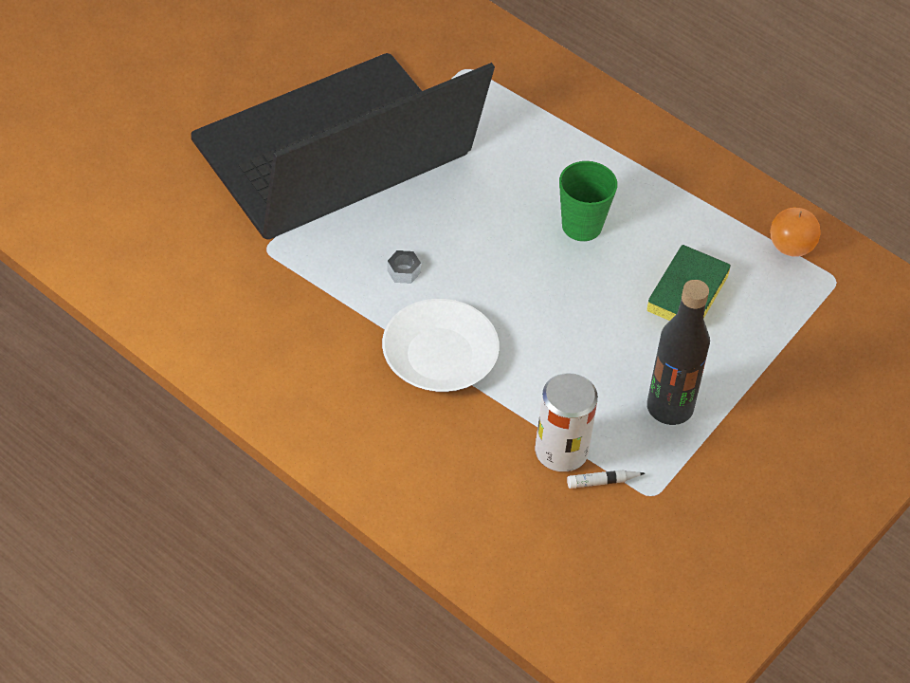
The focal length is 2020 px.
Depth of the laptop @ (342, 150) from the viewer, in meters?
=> It's about 2.57 m away.
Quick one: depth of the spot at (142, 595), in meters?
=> Around 3.38 m.
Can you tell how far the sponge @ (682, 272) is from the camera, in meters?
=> The depth is 2.64 m.
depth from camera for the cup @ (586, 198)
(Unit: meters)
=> Roughly 2.71 m.
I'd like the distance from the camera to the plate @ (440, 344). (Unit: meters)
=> Roughly 2.57 m from the viewpoint.
